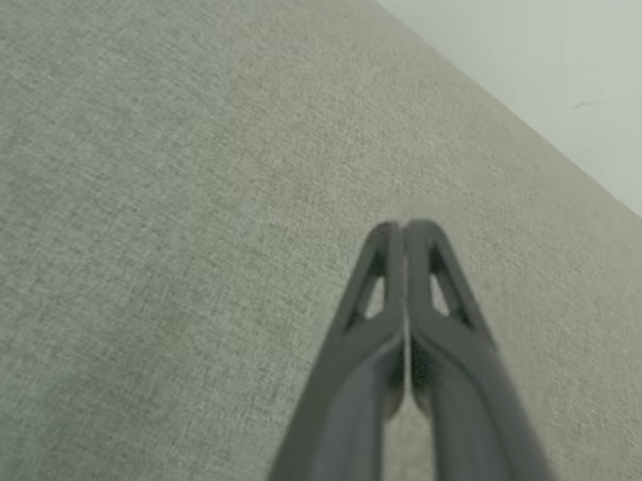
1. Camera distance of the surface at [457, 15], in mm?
606
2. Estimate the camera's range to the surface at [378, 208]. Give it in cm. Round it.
25
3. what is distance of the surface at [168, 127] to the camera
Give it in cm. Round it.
21
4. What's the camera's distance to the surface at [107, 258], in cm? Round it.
18
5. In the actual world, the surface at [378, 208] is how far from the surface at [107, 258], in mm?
115
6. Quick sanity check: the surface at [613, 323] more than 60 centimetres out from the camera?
No
